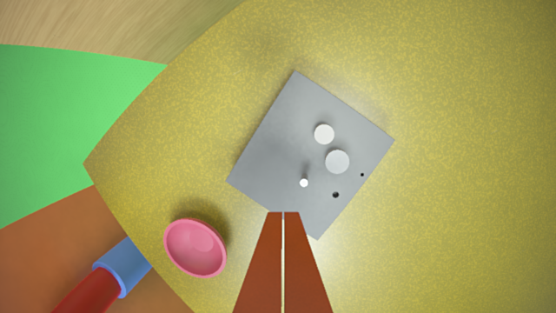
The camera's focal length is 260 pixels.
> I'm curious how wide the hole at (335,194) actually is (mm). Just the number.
8
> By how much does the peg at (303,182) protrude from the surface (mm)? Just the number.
21
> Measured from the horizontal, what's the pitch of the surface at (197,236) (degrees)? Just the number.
0
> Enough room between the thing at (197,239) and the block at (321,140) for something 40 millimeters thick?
yes
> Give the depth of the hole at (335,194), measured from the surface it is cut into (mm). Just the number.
13
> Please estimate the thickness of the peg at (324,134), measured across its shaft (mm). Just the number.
19
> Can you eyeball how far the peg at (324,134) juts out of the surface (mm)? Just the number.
15
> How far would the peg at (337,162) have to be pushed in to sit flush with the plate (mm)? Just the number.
13
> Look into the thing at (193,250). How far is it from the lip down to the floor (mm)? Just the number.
28
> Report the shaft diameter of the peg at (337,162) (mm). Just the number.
24
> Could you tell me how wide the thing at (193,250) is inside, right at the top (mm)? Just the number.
85
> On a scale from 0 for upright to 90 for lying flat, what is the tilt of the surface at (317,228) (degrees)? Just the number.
90
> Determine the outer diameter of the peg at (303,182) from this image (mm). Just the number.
7
